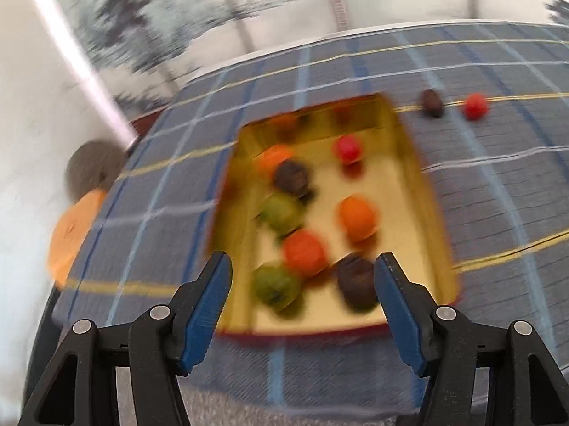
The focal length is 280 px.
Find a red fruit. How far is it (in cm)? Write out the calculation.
Location: (347, 148)
Edges: (341, 136), (354, 162)
Size in the image = √((354 - 341)² + (162 - 136)²) = 29 px
True size ≈ 3.0 cm
Depth = focal length · true size / size in the image = 280 · 3.0 / 29 = 29.0 cm
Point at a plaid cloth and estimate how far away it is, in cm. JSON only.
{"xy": [515, 185], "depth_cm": 21.4}
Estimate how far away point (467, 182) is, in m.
0.24
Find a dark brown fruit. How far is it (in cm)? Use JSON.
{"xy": [355, 272], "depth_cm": 18.6}
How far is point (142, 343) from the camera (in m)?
0.06
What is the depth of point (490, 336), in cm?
6.2
